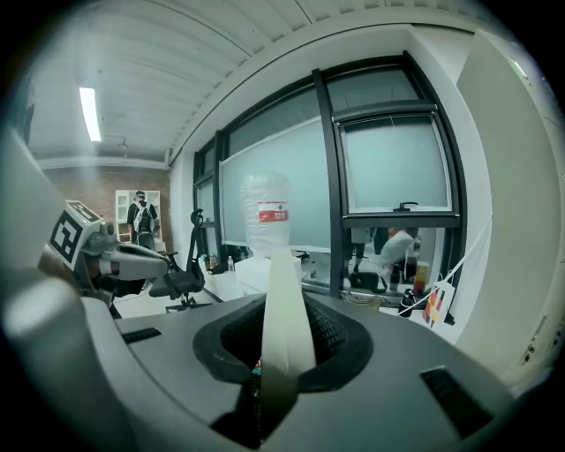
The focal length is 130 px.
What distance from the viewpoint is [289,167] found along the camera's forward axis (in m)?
1.23

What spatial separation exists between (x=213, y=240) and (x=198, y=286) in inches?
48.00

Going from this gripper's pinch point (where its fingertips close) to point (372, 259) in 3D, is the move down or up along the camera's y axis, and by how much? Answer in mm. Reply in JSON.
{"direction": "down", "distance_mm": 234}

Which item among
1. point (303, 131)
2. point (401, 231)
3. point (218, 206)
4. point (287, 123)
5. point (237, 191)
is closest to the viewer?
point (401, 231)

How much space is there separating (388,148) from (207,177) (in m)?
2.46

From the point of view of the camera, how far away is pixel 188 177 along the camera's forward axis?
90.68 inches

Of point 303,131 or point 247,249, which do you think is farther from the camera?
point 247,249

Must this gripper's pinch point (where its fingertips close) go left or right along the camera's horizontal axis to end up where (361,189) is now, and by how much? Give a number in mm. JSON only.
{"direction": "right", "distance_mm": 587}

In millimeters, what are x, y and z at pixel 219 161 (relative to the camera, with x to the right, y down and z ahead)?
(-1049, -1054, 1885)

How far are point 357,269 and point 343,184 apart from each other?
76.7 cm

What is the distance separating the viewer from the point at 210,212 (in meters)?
2.14

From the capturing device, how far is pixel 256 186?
634 mm

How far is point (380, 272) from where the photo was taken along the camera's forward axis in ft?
3.28

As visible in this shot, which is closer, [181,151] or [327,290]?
[327,290]

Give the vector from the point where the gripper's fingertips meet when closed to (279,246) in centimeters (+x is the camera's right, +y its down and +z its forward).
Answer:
(-2.1, 5.5, 59.7)

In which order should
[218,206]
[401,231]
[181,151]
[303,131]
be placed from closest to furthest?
[401,231] < [303,131] < [218,206] < [181,151]

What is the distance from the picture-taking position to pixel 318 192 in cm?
109.0

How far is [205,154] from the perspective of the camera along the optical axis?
7.714 ft

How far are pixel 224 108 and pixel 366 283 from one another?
8.849 ft

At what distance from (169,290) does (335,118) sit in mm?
2101

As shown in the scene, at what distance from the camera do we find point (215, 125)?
66.81 inches

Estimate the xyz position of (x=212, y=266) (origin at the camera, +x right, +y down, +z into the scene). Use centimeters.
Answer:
(-109.2, 59.7, 181.9)

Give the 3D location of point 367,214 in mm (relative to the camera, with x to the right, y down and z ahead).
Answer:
(586, -83, 849)

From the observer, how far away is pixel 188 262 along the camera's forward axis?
3.694 ft

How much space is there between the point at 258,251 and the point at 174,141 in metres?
3.41

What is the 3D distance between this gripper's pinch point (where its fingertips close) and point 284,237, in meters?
0.61
